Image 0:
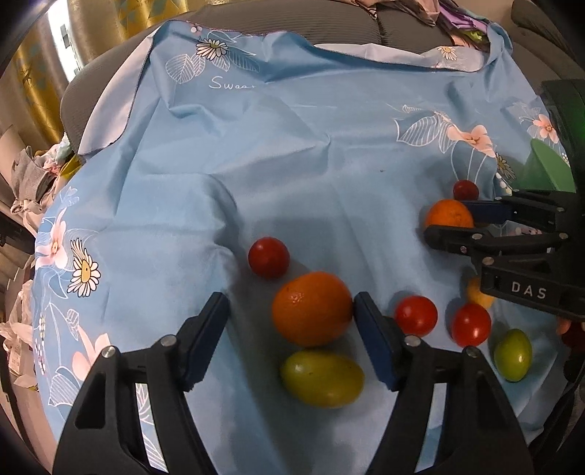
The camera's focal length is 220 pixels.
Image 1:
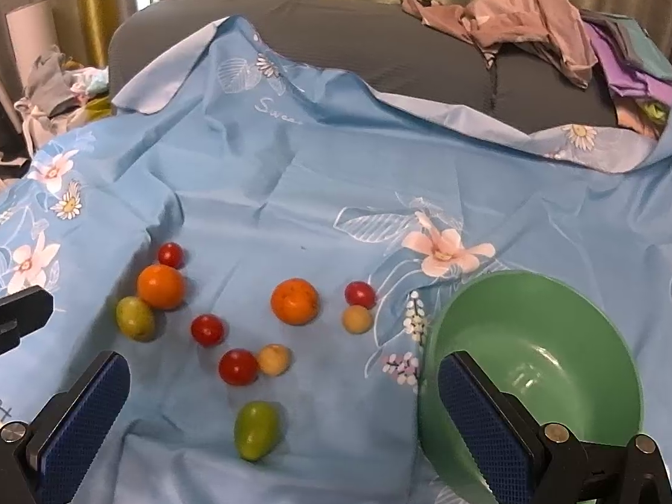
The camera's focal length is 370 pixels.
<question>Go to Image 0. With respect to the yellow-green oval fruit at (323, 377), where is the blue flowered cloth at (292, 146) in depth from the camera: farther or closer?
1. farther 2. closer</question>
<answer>1</answer>
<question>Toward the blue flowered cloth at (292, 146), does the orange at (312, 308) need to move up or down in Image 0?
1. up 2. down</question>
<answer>1</answer>
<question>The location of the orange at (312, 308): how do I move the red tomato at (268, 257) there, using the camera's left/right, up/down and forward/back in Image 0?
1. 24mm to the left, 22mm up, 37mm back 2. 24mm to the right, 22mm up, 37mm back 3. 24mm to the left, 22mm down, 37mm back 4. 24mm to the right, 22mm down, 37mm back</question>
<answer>4</answer>
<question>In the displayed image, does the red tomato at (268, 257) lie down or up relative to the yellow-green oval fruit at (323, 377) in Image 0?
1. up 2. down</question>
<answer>1</answer>
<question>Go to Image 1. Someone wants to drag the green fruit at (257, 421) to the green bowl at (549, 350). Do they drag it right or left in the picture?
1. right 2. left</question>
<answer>1</answer>
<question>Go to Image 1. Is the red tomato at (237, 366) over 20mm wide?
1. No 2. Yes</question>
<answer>2</answer>
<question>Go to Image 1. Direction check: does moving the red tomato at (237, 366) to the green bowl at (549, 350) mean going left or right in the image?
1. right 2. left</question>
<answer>1</answer>
